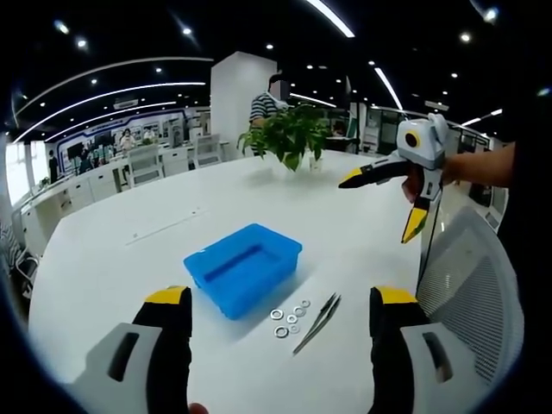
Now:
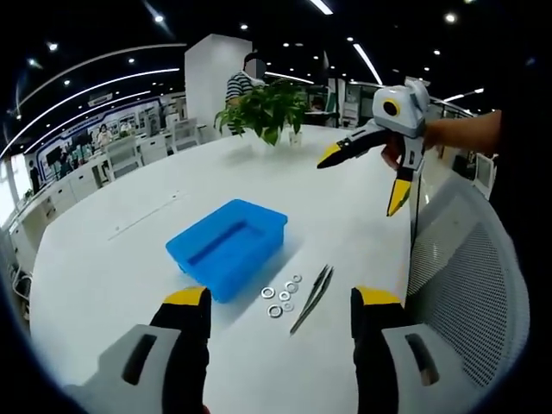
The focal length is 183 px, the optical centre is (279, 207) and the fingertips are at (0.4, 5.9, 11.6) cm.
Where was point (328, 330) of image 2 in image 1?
[333, 351]
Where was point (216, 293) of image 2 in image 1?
[228, 310]
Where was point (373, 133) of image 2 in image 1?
[394, 163]
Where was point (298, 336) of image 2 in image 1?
[301, 356]
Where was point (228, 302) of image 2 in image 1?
[238, 319]
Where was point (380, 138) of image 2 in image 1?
[402, 169]
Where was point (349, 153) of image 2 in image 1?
[370, 179]
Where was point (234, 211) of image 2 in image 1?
[251, 235]
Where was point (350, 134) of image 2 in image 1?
[373, 162]
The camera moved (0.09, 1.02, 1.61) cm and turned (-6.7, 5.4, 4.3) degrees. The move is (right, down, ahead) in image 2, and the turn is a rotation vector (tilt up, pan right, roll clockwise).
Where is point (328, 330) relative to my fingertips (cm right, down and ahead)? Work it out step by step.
In image 1: (333, 351)
Lens distortion: too large to triangulate
Depth ~ 17.8 cm
Right of the camera ~ 5.9 cm
Down from the camera ~ 14.9 cm
Offset = (right, down, depth) - fingertips = (5.9, 14.9, 17.8) - (0.4, 5.9, 11.6) = (5.5, 9.0, 6.2) cm
Between the fingers? no
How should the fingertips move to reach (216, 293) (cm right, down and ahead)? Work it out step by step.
In image 1: (228, 310)
Lens distortion: too large to triangulate
Depth ~ 19.3 cm
Right of the camera ~ -7.7 cm
Down from the camera ~ 10.4 cm
Offset = (right, down, depth) - fingertips = (-7.7, 10.4, 19.3) - (0.4, 5.9, 11.6) = (-8.1, 4.5, 7.7) cm
Between the fingers? no
